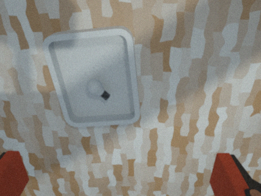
Q1. Quick one: the point at (147, 97) or the point at (57, 28), which is farther out from the camera?
a) the point at (147, 97) b) the point at (57, 28)
A1. a) the point at (147, 97)

Q2. How far does the point at (20, 8) lie from the point of view of this shot?
a) 16.8 cm b) 10.7 cm c) 41.5 cm d) 26.4 cm
A2. d) 26.4 cm

Q3. need distance the point at (20, 8) to the tray at pixel (98, 65)
a) 2.7 cm b) 12.3 cm c) 5.8 cm
A3. b) 12.3 cm

